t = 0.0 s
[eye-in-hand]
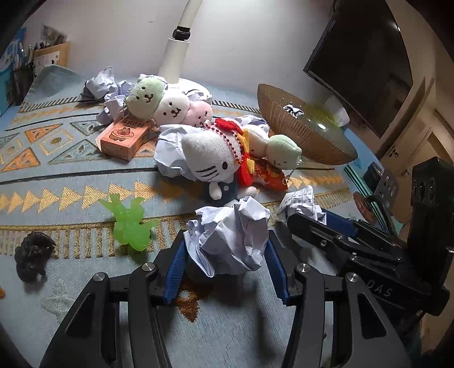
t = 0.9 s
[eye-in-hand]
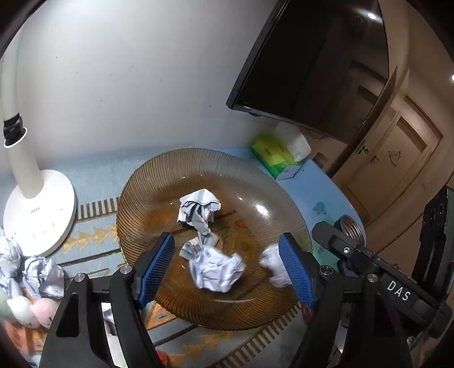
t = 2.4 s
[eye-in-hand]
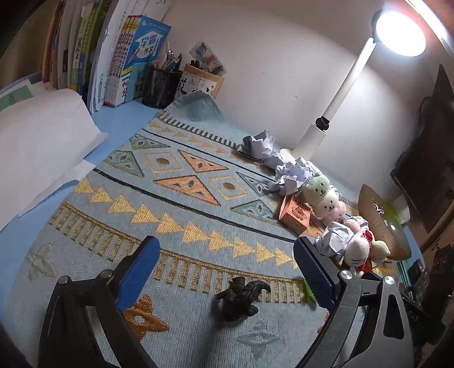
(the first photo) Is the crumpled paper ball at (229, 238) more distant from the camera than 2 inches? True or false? true
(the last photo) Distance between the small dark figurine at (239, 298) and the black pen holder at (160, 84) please It comes to 16.7 inches.
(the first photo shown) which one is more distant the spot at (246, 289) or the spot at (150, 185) That would be the spot at (150, 185).
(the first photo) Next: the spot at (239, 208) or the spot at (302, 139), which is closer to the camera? Going with the spot at (239, 208).
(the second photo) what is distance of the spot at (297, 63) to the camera I'd estimate 8.6 inches.
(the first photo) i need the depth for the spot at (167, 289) Around 2.6 inches.
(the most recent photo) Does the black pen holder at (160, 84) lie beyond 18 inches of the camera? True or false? false
